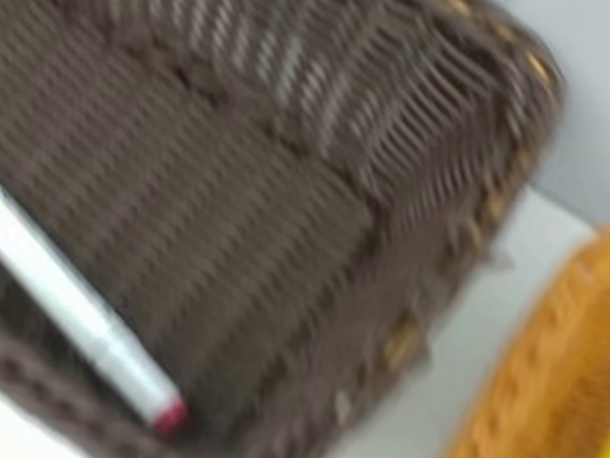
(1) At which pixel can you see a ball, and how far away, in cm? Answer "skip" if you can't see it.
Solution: skip
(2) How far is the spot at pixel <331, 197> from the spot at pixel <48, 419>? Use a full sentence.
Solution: As the crow flies, the spot at pixel <331, 197> to the spot at pixel <48, 419> is 17.8cm.
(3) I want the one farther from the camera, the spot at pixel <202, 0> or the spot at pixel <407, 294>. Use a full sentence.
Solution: Of the two, the spot at pixel <202, 0> and the spot at pixel <407, 294>, the farther is the spot at pixel <202, 0>.
